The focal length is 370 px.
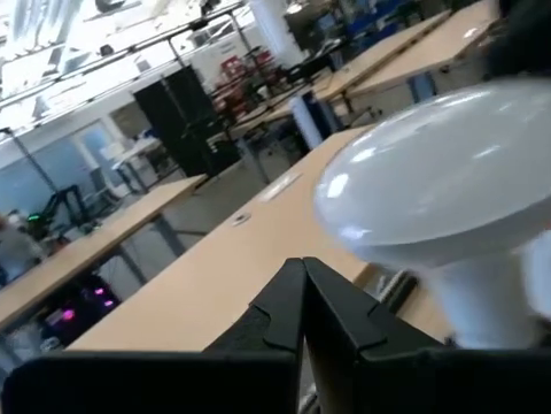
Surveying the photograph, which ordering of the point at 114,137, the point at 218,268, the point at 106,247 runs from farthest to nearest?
1. the point at 114,137
2. the point at 106,247
3. the point at 218,268

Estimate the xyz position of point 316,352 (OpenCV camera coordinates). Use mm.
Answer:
(9, 33, 85)

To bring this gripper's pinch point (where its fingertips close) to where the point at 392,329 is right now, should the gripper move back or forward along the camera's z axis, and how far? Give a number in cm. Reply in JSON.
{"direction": "back", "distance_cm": 4.5}

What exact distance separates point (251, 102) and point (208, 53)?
1.084 meters

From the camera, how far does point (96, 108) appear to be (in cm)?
434.0

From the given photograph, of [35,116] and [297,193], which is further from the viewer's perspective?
[35,116]

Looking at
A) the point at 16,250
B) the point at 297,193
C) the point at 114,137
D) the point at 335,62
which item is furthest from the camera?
the point at 114,137

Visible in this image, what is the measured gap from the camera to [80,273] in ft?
6.278

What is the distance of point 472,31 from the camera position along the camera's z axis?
2061 mm

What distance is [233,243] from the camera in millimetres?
1076

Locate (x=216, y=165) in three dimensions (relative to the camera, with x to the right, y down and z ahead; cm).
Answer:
(-61.0, -43.2, 383.8)

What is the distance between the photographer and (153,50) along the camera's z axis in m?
4.488

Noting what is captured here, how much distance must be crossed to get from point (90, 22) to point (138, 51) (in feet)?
1.914

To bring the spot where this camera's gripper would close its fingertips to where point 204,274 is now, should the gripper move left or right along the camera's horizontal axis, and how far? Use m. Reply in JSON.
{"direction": "left", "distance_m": 0.195}

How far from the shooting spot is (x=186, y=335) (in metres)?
0.756

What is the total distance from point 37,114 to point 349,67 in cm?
347.1

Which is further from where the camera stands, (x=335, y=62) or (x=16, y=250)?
(x=335, y=62)

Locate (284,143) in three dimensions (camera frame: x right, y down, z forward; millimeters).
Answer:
(83, -620, 3635)

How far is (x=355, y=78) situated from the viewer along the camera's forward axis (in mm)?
2463

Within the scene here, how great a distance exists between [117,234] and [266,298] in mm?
2243

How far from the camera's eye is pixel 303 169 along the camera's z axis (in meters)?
1.378

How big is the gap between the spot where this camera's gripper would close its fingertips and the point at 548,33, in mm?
136

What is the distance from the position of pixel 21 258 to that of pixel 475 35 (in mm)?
3420

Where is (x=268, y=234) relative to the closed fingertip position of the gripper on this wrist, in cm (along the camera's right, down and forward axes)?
(-3.0, 5.3, 90.5)

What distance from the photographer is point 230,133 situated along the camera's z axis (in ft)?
11.366

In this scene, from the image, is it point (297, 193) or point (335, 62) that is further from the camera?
point (335, 62)

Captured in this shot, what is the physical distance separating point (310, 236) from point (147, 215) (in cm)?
153.6
